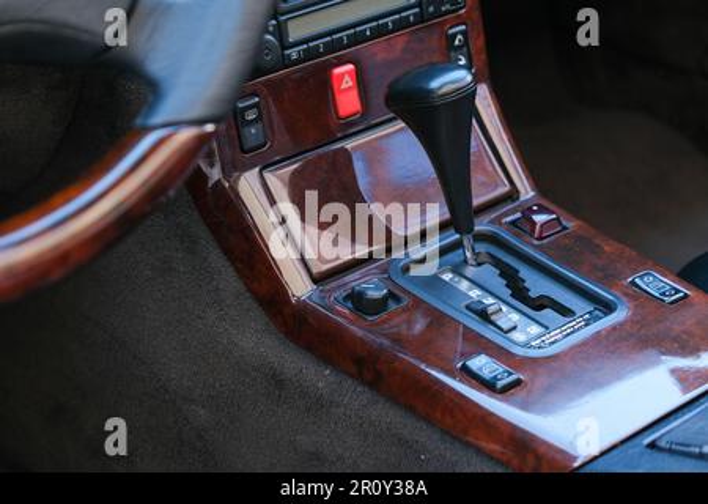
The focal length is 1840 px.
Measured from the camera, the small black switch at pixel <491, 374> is 1.2 m away.
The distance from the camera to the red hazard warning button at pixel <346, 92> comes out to 1.3 m.
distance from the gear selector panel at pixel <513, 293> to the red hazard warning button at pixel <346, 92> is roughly 0.2 m
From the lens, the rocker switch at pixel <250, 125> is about 1.3 m away.
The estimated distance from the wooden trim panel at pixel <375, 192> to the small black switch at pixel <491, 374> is 0.2 m.
